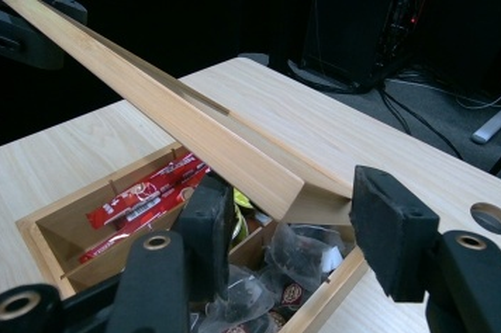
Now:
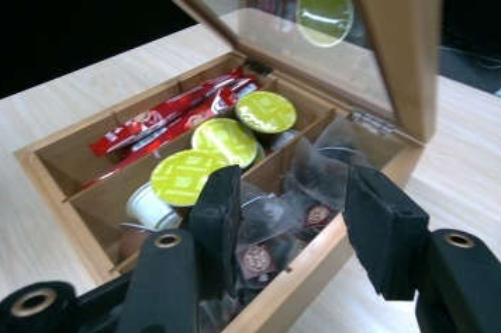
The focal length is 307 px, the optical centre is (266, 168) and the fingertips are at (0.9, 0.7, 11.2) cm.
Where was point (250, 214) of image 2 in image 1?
[232, 294]
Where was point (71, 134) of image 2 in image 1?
[71, 203]
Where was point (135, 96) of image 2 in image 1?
[131, 165]
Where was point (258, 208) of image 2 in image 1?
[239, 287]
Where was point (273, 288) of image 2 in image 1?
out of view
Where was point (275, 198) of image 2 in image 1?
[254, 280]
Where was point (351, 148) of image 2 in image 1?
[324, 227]
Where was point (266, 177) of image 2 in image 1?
[249, 252]
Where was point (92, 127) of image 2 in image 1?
[90, 195]
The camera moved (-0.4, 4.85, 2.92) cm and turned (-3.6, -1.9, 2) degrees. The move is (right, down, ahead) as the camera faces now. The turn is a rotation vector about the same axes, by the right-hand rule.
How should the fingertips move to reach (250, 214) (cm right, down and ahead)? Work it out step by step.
In image 1: (232, 294)
Lens distortion: small
Corrected for the turn = (232, 294) rotated by (3.6, 1.9, -2) degrees = (247, 273)
Disparity in y = 273 − 214 = 59 px
Pixels from centre = 273 − 168 = 105 px
Depth = (focal length × move down − pixels from centre × move ahead) / disparity = (307 × 4.85 − 105 × 2.92) / 59 = (1488.95 − 306.6) / 59 = 1182.35 / 59 = 20.0 cm
Right of the camera = (x − centre x) × depth / focal length = (250 − 266) × 20.0 / 307 = -1.0 cm
Down from the camera = (y − centre y) × depth / focal length = (214 − 168) × 20.0 / 307 = 3.0 cm
Offset = (right, down, depth) − fingertips = (-1.0, 3.0, 20.0) − (0.9, 0.7, 11.2) = (-1.9, 2.3, 8.8) cm
Between the fingers? no
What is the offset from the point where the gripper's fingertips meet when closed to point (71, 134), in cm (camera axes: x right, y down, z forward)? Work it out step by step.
In image 1: (71, 203)
Lens distortion: small
Corrected for the turn = (71, 203) rotated by (3.6, 1.9, -2) degrees = (87, 189)
Disparity in y = 189 − 134 = 55 px
Pixels from centre = 189 − 168 = 21 px
Depth = (focal length × move down − pixels from centre × move ahead) / disparity = (307 × 4.85 − 21 × 2.92) / 55 = (1488.95 − 61.32) / 55 = 1427.63 / 55 = 26.0 cm
Right of the camera ≈ -16.7 cm
Down from the camera ≈ -2.9 cm
Offset = (right, down, depth) − fingertips = (-16.7, -2.9, 26.0) − (0.9, 0.7, 11.2) = (-17.6, -3.6, 14.8) cm
Between the fingers? no
